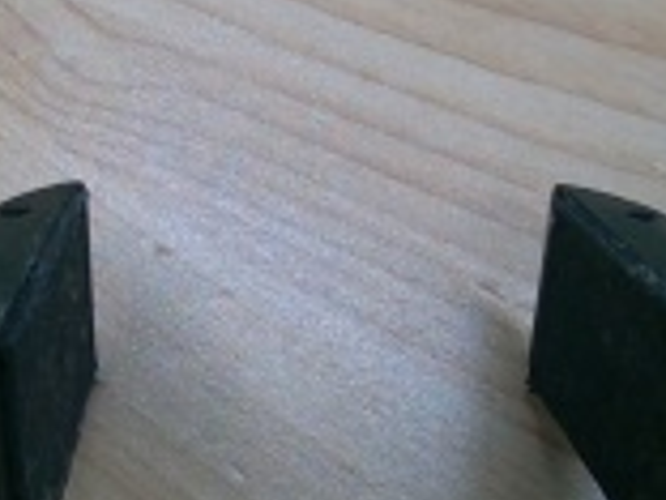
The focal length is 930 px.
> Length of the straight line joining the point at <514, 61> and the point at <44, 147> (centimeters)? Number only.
6.7
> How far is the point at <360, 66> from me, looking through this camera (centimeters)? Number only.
13.2
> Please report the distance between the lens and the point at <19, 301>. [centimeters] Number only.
7.1
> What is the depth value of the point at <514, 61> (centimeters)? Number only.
13.5
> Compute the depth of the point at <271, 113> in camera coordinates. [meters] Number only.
0.127
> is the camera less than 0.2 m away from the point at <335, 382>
Yes
